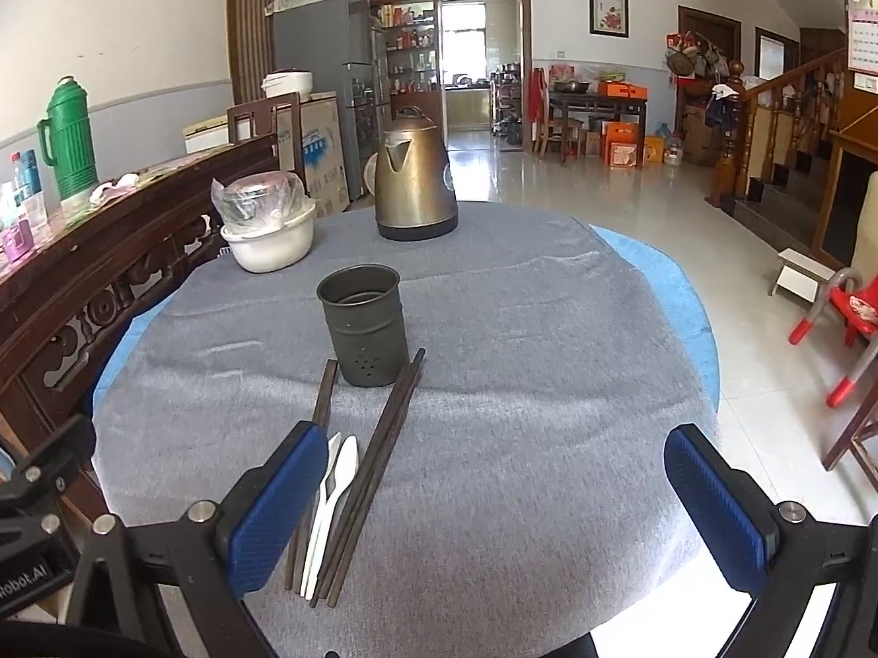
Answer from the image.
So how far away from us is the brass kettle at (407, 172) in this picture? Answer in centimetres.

I'd estimate 60.1 centimetres.

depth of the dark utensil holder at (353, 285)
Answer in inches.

It's roughly 14.3 inches from the lens.

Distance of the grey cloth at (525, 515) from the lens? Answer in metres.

The camera is 0.244 metres from the grey cloth at (525, 515).

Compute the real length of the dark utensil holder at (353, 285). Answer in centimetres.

Probably 11.2 centimetres.

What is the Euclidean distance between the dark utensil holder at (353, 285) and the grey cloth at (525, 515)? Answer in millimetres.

roughly 249 millimetres

